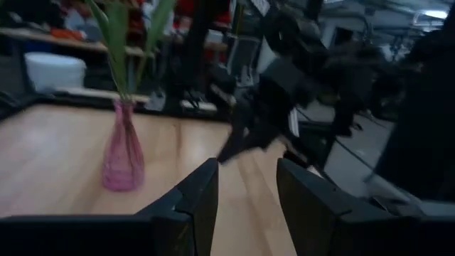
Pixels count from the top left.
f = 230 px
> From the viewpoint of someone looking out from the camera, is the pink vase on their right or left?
left
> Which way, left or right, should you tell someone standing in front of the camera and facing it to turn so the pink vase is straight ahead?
right
